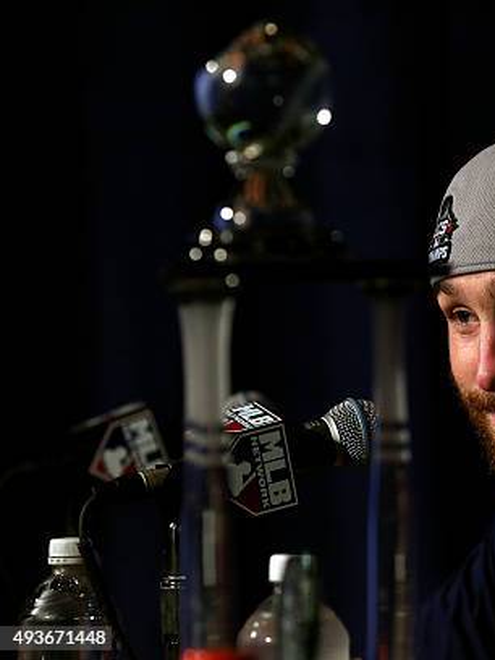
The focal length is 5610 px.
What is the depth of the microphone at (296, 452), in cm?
355.4
